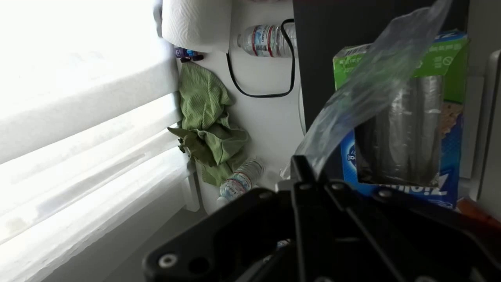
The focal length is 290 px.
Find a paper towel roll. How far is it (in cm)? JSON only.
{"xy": [195, 18], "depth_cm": 57.8}
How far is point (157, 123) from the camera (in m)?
0.778
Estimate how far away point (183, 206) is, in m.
0.972
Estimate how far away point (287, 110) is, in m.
0.688
